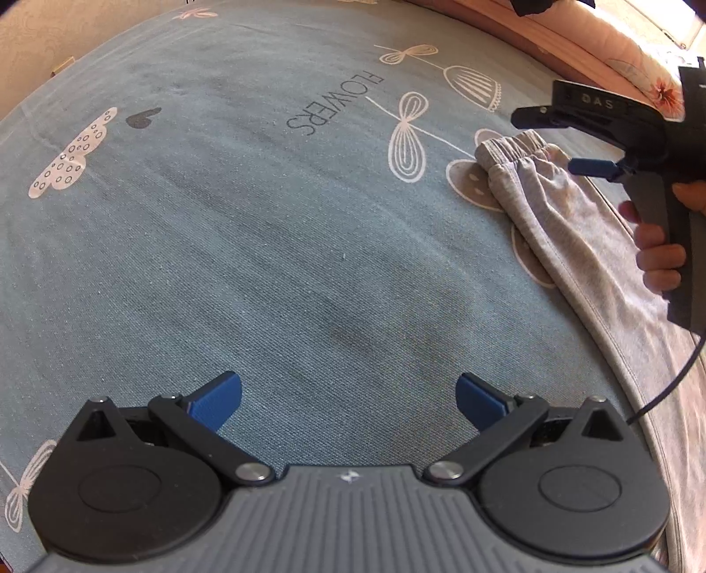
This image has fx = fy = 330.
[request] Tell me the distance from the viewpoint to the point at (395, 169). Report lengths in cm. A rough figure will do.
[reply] 25
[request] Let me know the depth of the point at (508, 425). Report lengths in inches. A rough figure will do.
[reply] 3
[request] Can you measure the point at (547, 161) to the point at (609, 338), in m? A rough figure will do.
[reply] 0.18
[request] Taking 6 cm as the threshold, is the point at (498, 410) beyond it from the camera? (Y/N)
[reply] Y.
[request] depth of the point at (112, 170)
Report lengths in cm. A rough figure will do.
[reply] 22
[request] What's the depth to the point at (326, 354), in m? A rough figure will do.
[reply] 0.19
